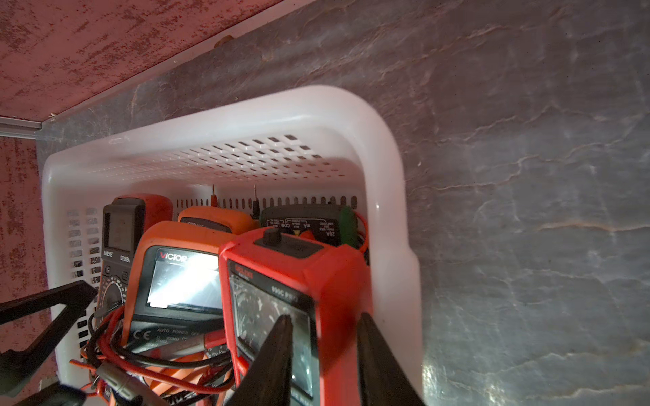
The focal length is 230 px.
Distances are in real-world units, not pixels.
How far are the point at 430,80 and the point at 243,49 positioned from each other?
0.189 m

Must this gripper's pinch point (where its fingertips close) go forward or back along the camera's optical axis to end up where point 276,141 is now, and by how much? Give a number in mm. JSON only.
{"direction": "forward", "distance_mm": 22}

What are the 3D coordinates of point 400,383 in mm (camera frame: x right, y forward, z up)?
(23, 65, -49)

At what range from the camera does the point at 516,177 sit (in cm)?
14.8

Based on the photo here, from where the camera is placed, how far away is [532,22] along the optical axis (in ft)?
0.456

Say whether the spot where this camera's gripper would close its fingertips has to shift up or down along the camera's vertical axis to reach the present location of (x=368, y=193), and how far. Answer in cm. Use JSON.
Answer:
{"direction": "up", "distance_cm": 5.3}

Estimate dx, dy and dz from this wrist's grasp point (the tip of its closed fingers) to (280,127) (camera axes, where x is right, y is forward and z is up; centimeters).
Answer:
(-1.9, 0.9, 8.1)

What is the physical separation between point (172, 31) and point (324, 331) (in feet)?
1.152

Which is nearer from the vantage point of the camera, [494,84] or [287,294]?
[287,294]

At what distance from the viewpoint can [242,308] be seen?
11.7cm

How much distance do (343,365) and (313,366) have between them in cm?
1.3

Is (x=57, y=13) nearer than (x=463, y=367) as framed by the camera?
No

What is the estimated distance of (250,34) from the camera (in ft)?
0.770

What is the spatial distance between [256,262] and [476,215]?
0.149 m

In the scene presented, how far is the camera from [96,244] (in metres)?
0.250

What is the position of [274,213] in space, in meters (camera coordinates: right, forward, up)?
(-0.037, 0.182, -0.011)

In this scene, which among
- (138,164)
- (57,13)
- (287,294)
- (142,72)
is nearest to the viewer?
(287,294)

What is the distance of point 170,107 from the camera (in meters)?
0.301

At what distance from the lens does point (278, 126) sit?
0.339ft

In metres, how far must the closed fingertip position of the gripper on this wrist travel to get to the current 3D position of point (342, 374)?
0.020

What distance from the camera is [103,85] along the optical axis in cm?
39.8

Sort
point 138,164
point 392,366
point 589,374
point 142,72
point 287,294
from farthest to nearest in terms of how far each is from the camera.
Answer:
point 142,72
point 138,164
point 589,374
point 287,294
point 392,366

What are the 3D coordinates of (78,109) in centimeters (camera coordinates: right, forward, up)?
(-45.7, 42.9, 15.7)

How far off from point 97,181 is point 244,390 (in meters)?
0.289

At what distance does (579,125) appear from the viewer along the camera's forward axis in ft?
0.437

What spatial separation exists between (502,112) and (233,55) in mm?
252

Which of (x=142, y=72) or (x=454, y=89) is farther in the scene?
(x=142, y=72)
